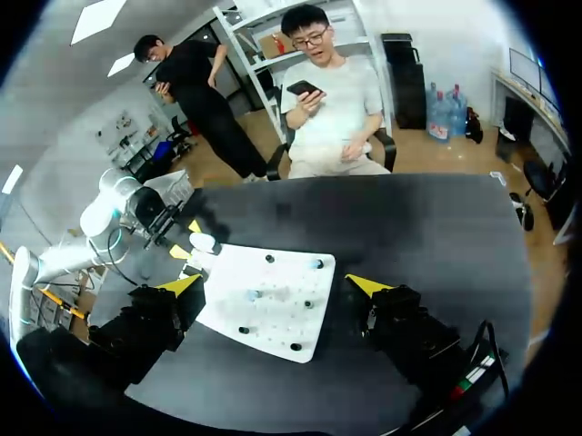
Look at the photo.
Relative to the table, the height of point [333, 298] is 0.000 metres.
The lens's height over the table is 0.257 metres.
